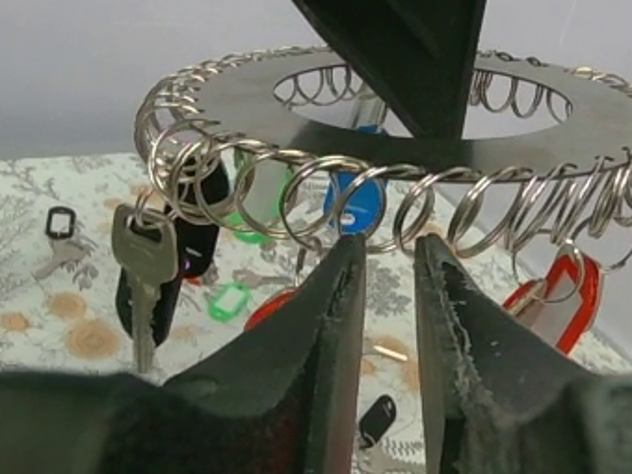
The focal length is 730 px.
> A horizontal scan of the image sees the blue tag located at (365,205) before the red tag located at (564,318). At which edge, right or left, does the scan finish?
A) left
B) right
B
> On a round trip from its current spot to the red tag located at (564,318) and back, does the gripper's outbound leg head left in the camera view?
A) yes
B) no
B
